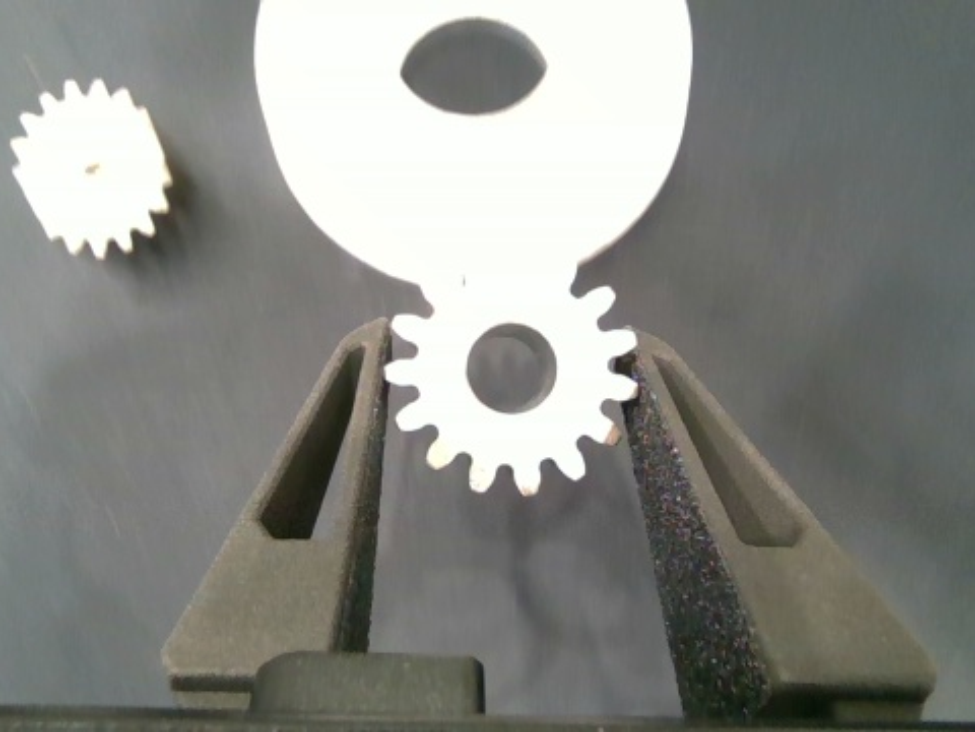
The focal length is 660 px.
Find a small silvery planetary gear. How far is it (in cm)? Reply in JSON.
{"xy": [90, 169], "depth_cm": 19.6}
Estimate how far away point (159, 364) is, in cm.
21.2
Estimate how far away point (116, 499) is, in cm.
20.6
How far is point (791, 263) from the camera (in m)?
0.22
